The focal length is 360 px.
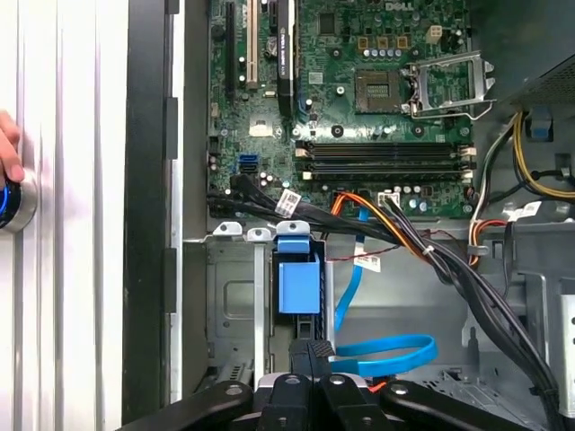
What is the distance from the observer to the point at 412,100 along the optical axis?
0.325 meters

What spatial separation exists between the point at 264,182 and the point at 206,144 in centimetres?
6.4

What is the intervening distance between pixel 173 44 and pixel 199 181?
12.6cm

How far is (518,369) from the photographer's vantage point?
0.894 feet

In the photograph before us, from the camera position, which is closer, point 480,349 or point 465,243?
point 480,349

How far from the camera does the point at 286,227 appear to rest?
0.185m

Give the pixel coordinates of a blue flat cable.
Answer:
(388, 367)

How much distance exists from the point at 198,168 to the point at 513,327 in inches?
9.78

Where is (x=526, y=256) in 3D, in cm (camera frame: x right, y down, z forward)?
(17.3, 2.6, 25.4)

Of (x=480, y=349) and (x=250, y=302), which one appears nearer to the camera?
(x=480, y=349)

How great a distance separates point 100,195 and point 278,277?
0.249 metres

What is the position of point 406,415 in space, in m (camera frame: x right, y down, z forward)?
(0.036, 0.058, 0.104)

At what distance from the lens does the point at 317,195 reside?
325 mm

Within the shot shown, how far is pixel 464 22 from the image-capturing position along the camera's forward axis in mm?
334

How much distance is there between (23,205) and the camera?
1.106 feet

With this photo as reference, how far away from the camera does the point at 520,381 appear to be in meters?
0.269

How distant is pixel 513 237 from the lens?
0.858ft

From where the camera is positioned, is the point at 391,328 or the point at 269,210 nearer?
the point at 269,210
